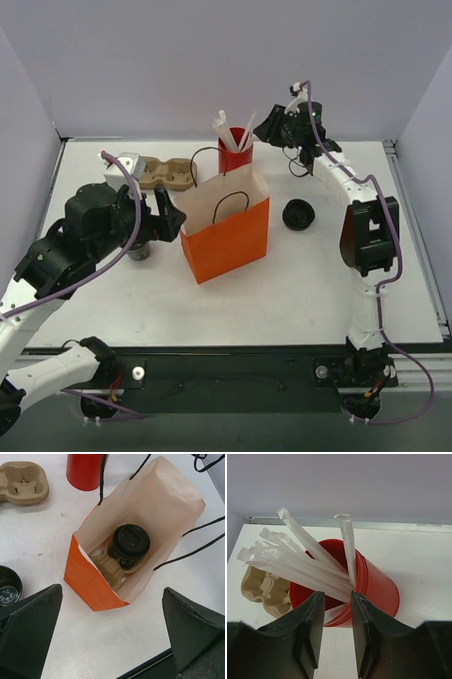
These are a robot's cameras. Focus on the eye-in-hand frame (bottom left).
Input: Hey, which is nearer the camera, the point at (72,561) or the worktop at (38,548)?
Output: the point at (72,561)
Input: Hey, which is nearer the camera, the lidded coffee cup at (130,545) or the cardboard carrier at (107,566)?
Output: the lidded coffee cup
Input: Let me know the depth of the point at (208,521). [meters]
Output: The point at (208,521) sits about 0.661 meters away.
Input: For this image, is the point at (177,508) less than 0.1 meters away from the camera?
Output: No.
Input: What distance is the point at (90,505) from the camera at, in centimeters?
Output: Looks like 54.2 centimeters.
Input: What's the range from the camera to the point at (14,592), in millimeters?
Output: 415 millimeters from the camera.
